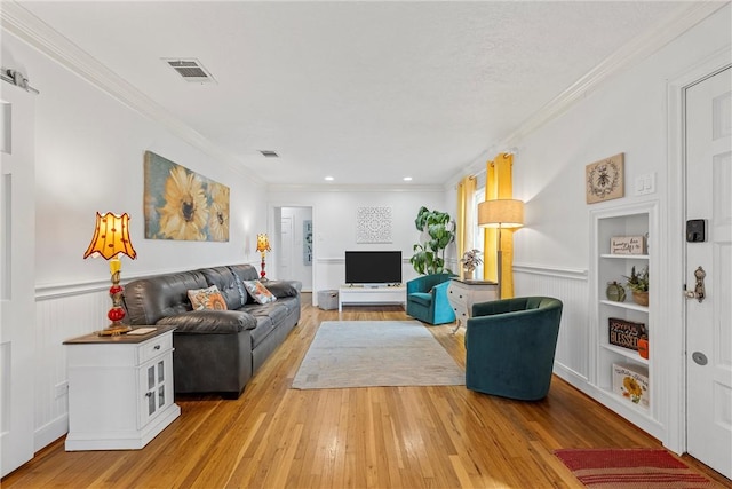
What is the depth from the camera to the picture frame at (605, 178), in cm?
268.8
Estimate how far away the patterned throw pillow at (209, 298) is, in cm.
356.0
